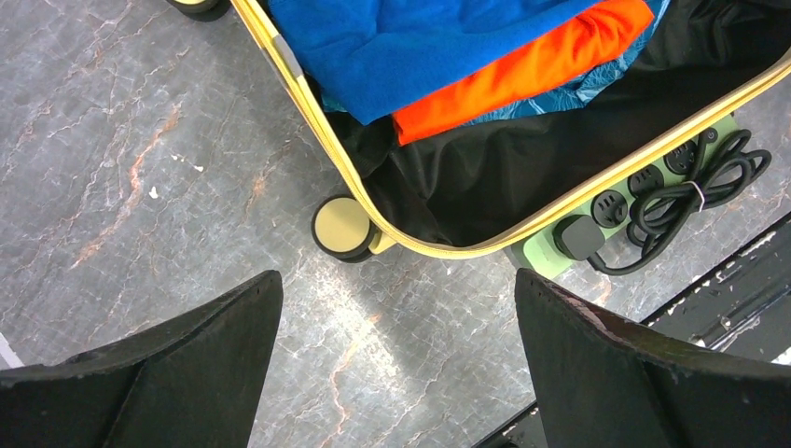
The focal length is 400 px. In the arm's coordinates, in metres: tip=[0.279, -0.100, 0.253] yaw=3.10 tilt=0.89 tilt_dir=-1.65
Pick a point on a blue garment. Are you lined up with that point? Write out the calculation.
Blue garment: at (382, 50)
Spot straight below the gripper: (386, 248)
Offset right in the image ≈ -0.003 m
Offset up in the image ≈ 0.153 m
Image right, in the arm's axes = (cos(yaw), sin(yaw)) = (cos(3.10), sin(3.10)) = (-0.999, 0.042)
Image up, in the arm's axes = (-sin(yaw), cos(yaw)) = (-0.042, -0.999)
Move = offset right · image right + offset up · image up = -0.003 · (-0.999, 0.042) + 0.153 · (-0.042, -0.999) = (-0.003, -0.153) m
Goal = tip + move = (0.279, -0.100) + (-0.003, -0.153) = (0.276, -0.253) m
Length of the move = √((-0.003)² + (-0.153)²) = 0.153 m
Lined up (within 0.02 m)? 0.153 ≥ 0.02, so no
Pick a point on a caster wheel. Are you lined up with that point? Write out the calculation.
Caster wheel: at (344, 229)
Spot straight below the gripper: (386, 248)
Offset right in the image ≈ -0.036 m
Offset up in the image ≈ 0.017 m
Image right, in the arm's axes = (cos(yaw), sin(yaw)) = (cos(3.10), sin(3.10)) = (-0.999, 0.042)
Image up, in the arm's axes = (-sin(yaw), cos(yaw)) = (-0.042, -0.999)
Move = offset right · image right + offset up · image up = -0.036 · (-0.999, 0.042) + 0.017 · (-0.042, -0.999) = (0.035, -0.018) m
Goal = tip + move = (0.279, -0.100) + (0.035, -0.018) = (0.314, -0.118) m
Length of the move = √(0.035² + (-0.018)²) = 0.039 m
Lined up (within 0.02 m)? 0.039 ≥ 0.02, so no
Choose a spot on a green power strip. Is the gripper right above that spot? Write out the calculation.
Green power strip: at (539, 256)
Spot straight below the gripper: (386, 248)
Offset right in the image ≈ 0.144 m
Offset up in the image ≈ -0.009 m
Image right, in the arm's axes = (cos(yaw), sin(yaw)) = (cos(3.10), sin(3.10)) = (-0.999, 0.042)
Image up, in the arm's axes = (-sin(yaw), cos(yaw)) = (-0.042, -0.999)
Move = offset right · image right + offset up · image up = 0.144 · (-0.999, 0.042) + (-0.009) · (-0.042, -0.999) = (-0.143, 0.015) m
Goal = tip + move = (0.279, -0.100) + (-0.143, 0.015) = (0.136, -0.085) m
Length of the move = √((-0.143)² + 0.015²) = 0.144 m
Lined up (within 0.02 m)? 0.144 ≥ 0.02, so no
